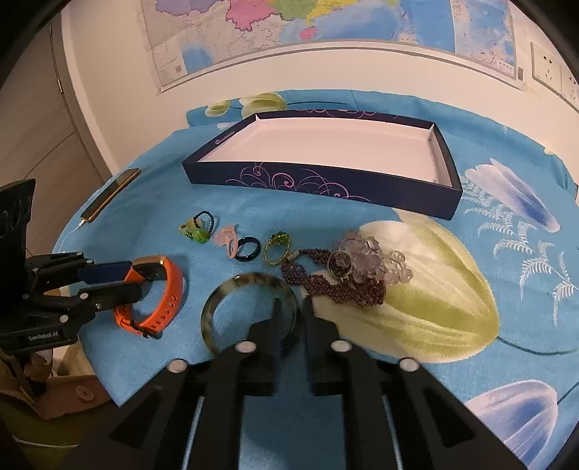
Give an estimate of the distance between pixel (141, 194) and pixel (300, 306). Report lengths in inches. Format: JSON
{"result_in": 11.8}
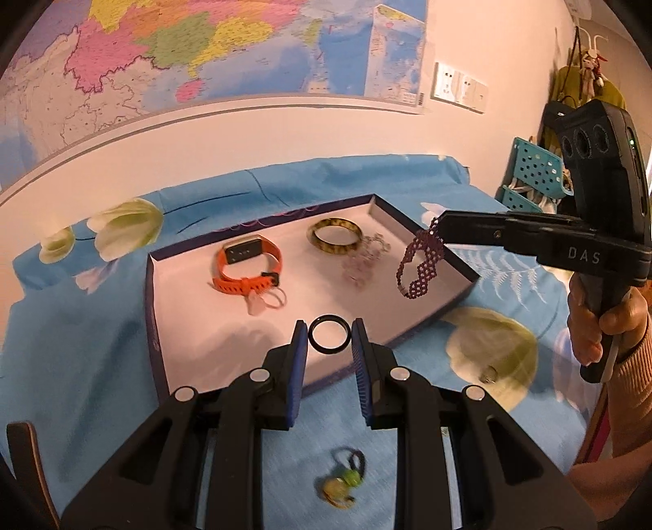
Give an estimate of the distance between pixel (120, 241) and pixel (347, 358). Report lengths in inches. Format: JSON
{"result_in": 13.2}
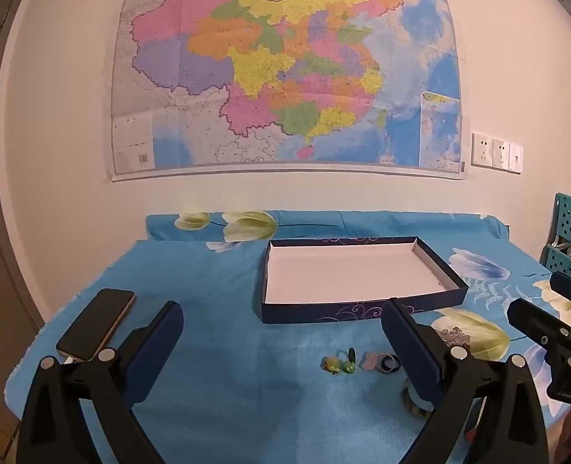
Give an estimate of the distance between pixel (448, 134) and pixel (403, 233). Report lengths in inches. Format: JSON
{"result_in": 11.1}
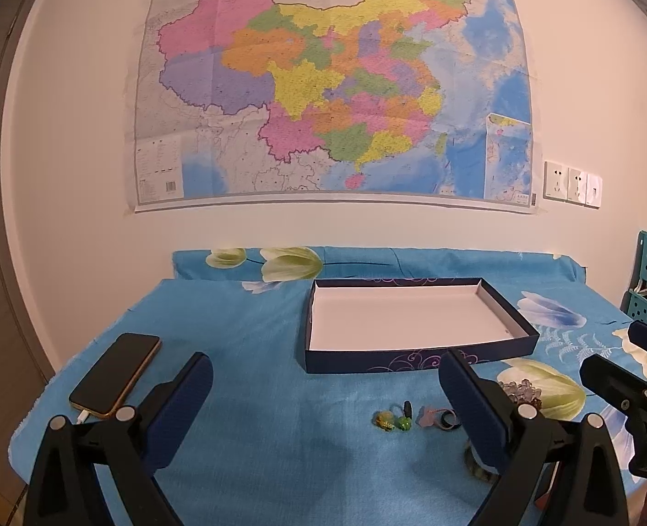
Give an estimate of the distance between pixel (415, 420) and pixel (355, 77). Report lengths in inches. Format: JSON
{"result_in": 21.4}
